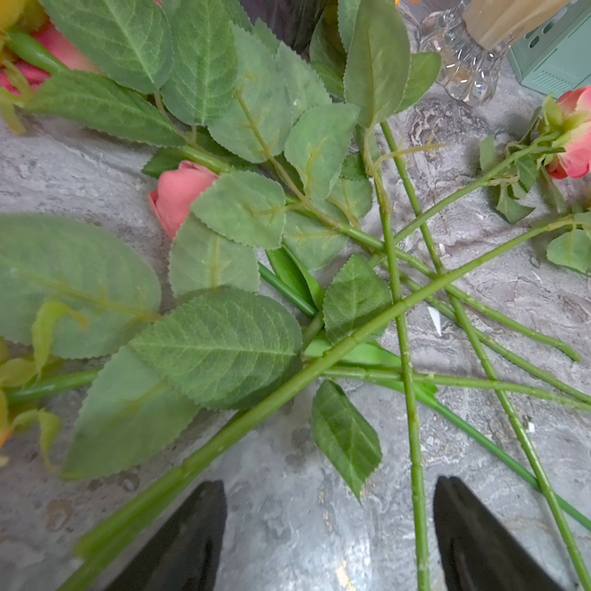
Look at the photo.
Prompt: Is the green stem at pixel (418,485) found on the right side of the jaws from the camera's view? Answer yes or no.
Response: yes

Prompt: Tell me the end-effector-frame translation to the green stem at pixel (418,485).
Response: 3.7 cm right, 4.0 cm down, 3.0 cm forward

